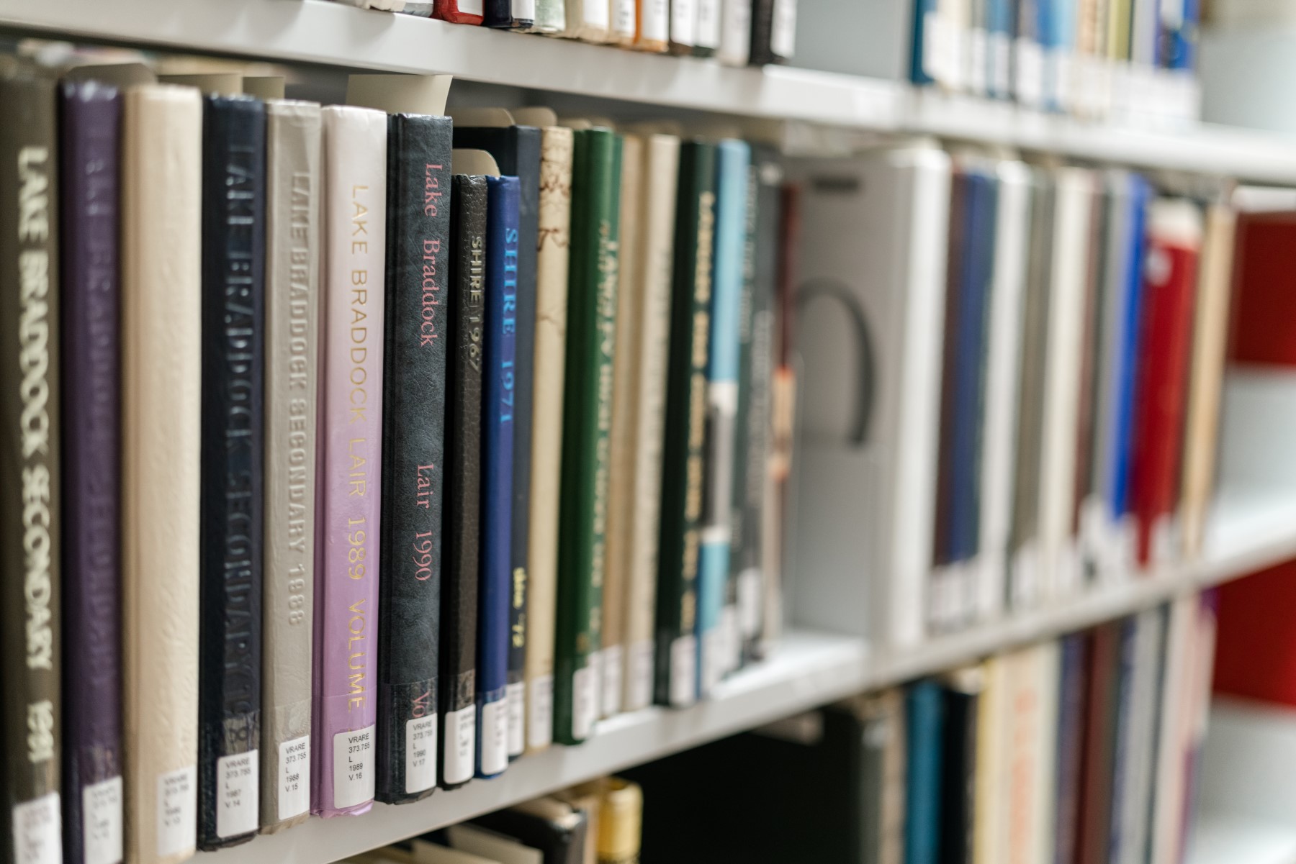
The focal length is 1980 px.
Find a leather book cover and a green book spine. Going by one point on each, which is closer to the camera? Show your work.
Leather book cover: at (230, 469), depth ≈ 84.0 cm
Green book spine: at (585, 429), depth ≈ 99.8 cm
Depths: 84.0 < 99.8
Answer: leather book cover
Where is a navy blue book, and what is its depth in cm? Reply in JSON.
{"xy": [528, 224], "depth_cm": 95.1}
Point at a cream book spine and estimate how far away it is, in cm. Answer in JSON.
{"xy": [291, 452], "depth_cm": 86.0}
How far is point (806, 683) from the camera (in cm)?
117.7
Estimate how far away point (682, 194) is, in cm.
103.7
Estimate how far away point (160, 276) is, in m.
0.81
